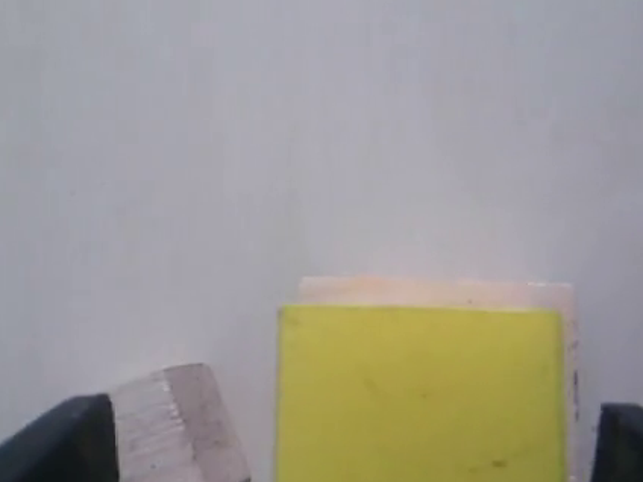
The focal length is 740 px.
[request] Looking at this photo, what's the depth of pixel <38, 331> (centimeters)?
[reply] That's 31.8 centimeters.
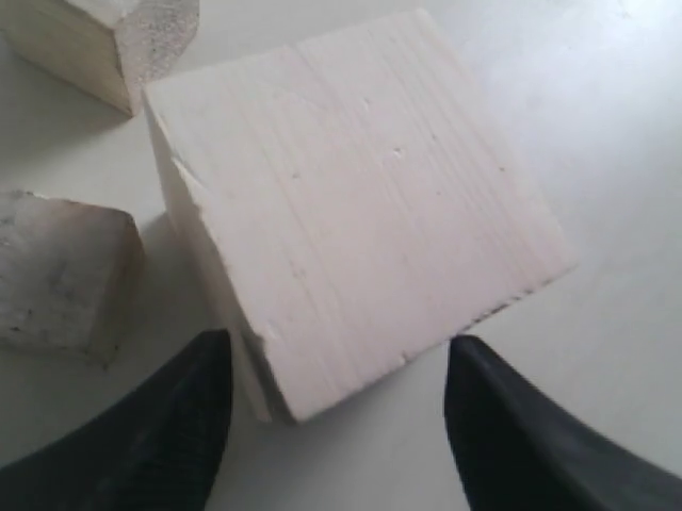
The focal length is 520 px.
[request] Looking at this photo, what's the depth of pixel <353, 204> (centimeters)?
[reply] That's 11.5 centimeters.
